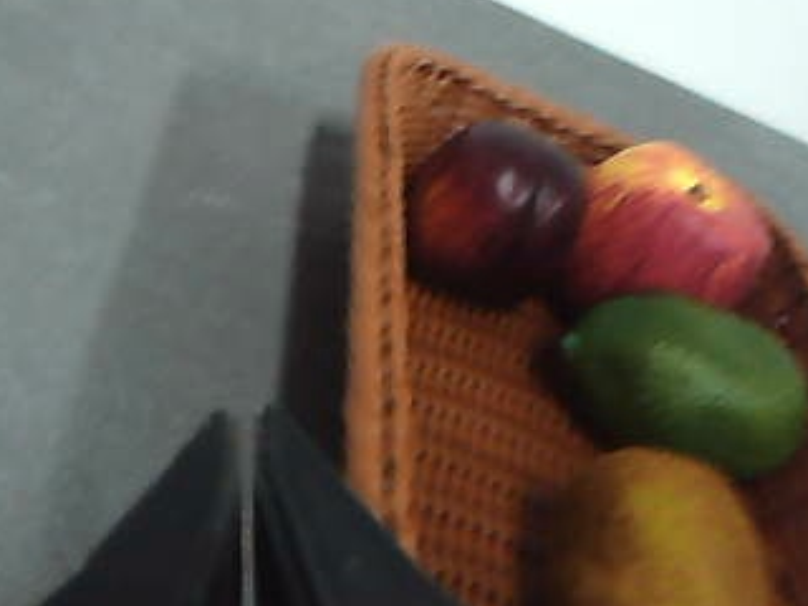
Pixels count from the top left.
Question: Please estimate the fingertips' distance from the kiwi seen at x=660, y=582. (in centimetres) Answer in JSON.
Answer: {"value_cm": 19.4}

